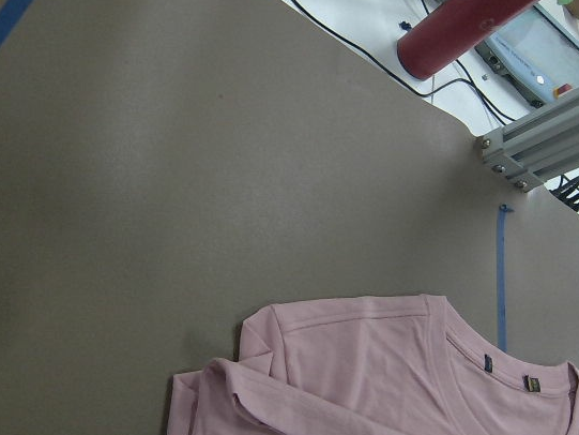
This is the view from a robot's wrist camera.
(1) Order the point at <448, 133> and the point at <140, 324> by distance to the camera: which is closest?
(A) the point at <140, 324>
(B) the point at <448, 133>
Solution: (A)
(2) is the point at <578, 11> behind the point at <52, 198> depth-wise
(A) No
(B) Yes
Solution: (B)
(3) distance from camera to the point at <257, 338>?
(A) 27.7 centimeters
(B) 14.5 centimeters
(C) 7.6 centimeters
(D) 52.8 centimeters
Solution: (A)
